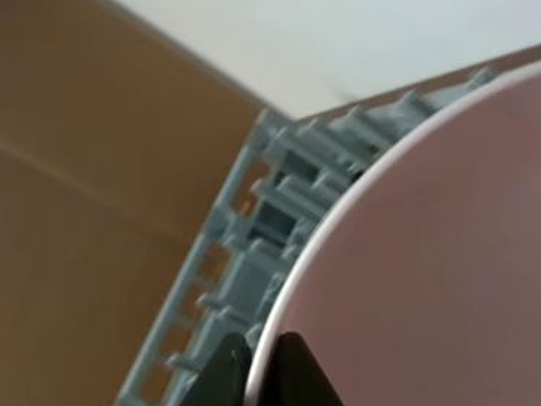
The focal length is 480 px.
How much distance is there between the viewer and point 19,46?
52.7 centimetres

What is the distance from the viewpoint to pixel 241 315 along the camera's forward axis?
0.46m

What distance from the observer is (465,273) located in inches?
4.85

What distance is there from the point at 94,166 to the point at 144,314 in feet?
0.63

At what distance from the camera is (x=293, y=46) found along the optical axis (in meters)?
0.50

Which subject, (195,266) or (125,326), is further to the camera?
(125,326)

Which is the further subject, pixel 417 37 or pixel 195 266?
pixel 195 266

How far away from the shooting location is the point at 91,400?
56.7 centimetres

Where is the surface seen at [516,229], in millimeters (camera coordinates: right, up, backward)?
(62, -7, -122)

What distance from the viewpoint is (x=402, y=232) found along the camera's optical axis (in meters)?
0.11

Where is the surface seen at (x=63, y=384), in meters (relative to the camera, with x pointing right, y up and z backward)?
(-0.243, -0.214, -0.555)

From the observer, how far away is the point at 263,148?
47.4 centimetres

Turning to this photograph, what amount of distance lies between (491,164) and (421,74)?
35.7 centimetres

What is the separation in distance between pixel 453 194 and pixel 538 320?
4.5 centimetres

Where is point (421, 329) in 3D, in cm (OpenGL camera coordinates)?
(3.8, -3.2, -12.2)

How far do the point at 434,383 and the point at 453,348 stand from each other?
0.034 ft

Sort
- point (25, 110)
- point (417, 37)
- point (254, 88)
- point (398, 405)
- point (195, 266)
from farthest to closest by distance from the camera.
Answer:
point (254, 88) → point (25, 110) → point (195, 266) → point (417, 37) → point (398, 405)

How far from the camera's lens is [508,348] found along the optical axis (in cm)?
12.8

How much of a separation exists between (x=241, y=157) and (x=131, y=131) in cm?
19.3

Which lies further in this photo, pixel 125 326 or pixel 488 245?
pixel 125 326

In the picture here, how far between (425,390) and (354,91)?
443mm

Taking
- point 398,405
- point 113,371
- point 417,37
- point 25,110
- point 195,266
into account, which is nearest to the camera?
point 398,405

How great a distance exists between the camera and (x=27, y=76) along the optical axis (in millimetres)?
531
